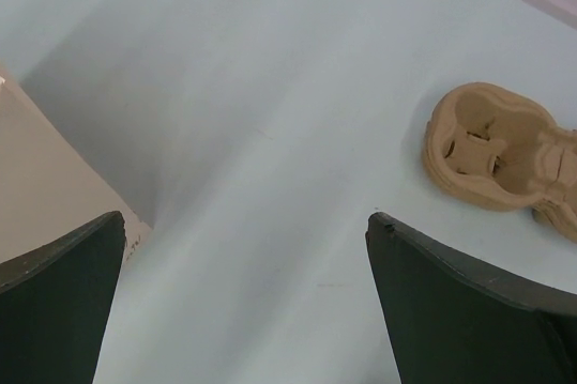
Operator: Where along the depth axis is the brown pulp cup carrier, counting from the camera, in mm?
Robot: 394 mm
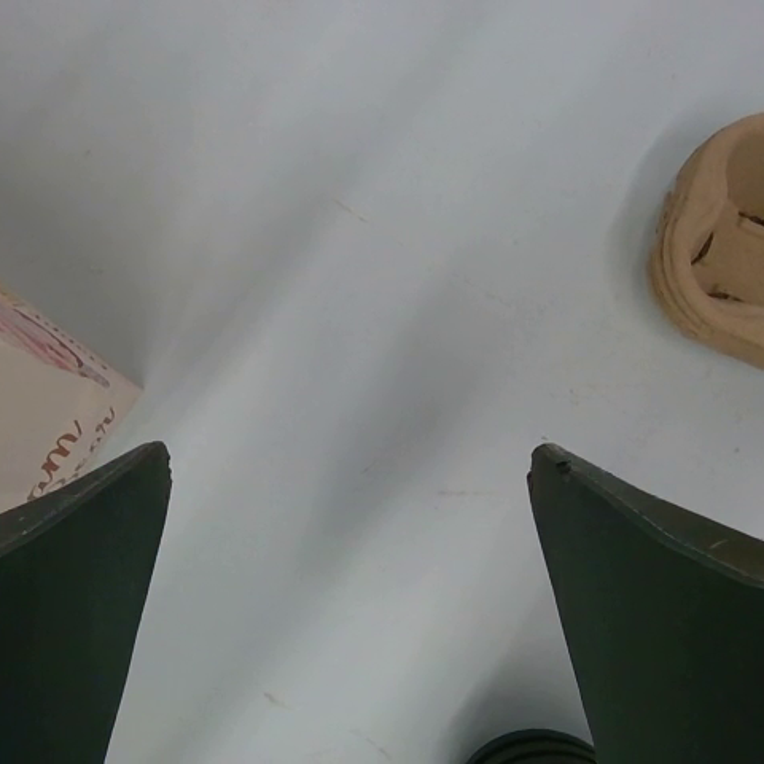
Operator: Where along the depth axis is the brown pulp cup carrier, counting from the camera, in mm?
Robot: 305 mm
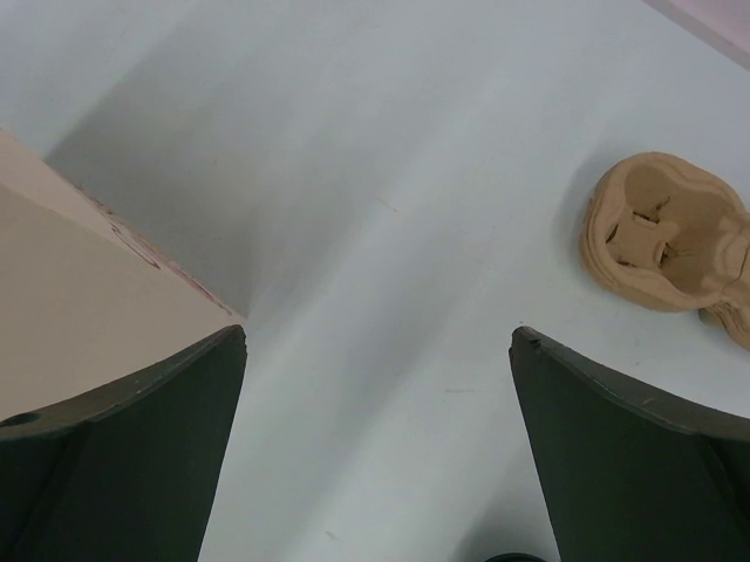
Operator: Where along the depth axis is the brown pulp cup carrier seen at (665,240), counting from the camera, in mm?
Robot: 358 mm
